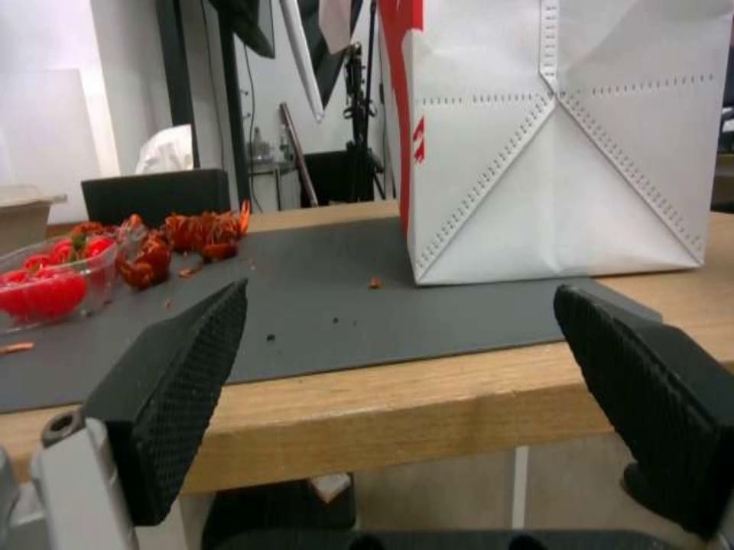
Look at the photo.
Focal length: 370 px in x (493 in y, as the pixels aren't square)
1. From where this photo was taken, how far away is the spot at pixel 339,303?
0.261 m
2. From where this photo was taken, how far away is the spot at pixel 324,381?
0.176 m
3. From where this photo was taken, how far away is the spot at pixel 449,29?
0.238 m
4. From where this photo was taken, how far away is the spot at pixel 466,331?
0.206 m
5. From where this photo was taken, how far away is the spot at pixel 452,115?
0.248 m
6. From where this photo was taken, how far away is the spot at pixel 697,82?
0.232 m
